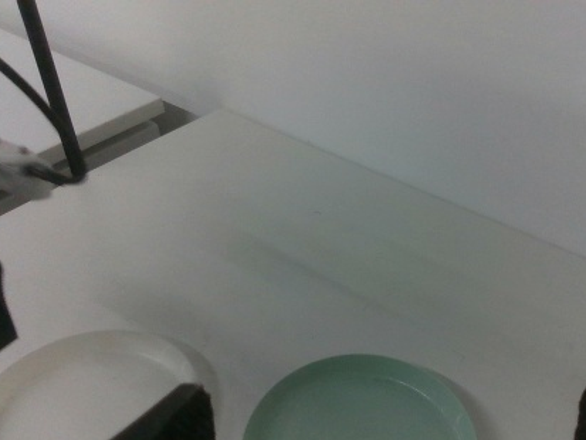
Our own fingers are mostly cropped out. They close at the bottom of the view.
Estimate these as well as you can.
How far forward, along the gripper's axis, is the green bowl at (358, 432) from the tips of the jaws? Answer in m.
0.347
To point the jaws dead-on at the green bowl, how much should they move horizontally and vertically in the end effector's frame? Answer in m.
0.014 to the left, 0.251 down
